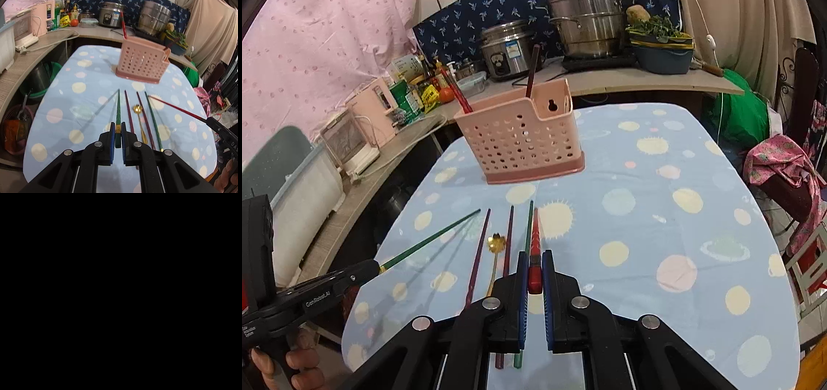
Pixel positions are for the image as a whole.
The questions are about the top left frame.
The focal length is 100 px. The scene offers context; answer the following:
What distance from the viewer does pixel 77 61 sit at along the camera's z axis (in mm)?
382

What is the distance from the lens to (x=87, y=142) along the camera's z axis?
0.197 m

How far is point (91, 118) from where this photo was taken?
238mm

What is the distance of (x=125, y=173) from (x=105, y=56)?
46.3 centimetres

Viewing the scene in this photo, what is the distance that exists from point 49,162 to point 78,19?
45.21 inches

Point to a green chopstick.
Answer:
(118, 107)

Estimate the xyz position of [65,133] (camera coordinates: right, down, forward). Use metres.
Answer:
(-0.124, 0.085, 0.198)

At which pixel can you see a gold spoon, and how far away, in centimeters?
[139,121], 26.2 centimeters

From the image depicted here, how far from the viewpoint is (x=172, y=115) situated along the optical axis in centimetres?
29.7

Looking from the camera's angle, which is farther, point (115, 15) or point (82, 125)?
point (115, 15)

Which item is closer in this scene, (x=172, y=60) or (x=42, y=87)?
(x=42, y=87)

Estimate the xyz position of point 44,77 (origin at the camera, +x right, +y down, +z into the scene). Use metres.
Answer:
(-0.444, -0.116, 0.466)

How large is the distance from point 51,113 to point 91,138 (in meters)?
0.128

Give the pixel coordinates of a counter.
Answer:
(36, 46)

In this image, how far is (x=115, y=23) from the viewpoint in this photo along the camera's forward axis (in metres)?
0.705

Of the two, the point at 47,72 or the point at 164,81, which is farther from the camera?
the point at 47,72

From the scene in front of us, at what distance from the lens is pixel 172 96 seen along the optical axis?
35.6 cm

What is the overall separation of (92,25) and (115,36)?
249 mm

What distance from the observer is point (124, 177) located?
0.161m

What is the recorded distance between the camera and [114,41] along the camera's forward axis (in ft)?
1.876

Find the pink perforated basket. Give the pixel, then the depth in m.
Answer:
(142, 65), 0.323 m
